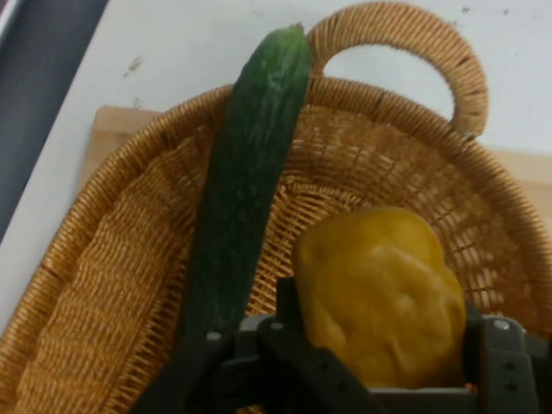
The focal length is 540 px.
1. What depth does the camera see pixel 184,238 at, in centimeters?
The z-distance from the camera to pixel 184,238 is 33.5cm.
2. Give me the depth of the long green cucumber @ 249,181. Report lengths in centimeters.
Looking through the camera, the long green cucumber @ 249,181 is about 25.5cm away.
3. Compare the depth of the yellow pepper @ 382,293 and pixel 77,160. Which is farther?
Seen from the camera, of the yellow pepper @ 382,293 and pixel 77,160 the further one is pixel 77,160.
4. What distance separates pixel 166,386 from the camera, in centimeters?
In this image, the depth of pixel 166,386 is roughly 10.9cm.
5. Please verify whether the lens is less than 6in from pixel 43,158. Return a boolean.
False
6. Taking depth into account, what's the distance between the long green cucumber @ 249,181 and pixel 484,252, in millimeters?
The distance from the long green cucumber @ 249,181 to pixel 484,252 is 145mm.
